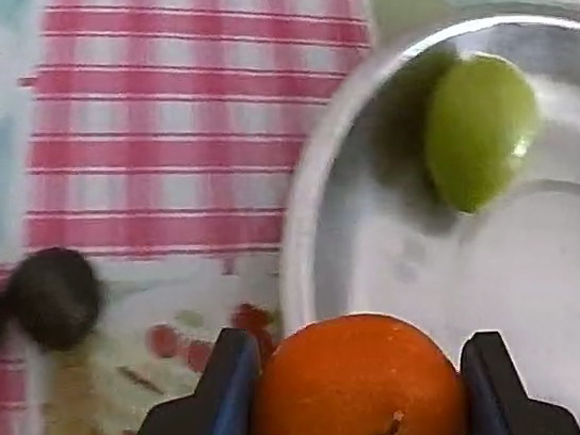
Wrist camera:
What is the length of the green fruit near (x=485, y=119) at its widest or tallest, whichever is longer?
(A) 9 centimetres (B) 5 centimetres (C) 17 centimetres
(B) 5 centimetres

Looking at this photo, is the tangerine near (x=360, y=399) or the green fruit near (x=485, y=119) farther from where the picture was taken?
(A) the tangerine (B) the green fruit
(B) the green fruit

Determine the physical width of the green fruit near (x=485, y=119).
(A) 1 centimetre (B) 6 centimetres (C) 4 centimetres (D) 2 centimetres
(C) 4 centimetres

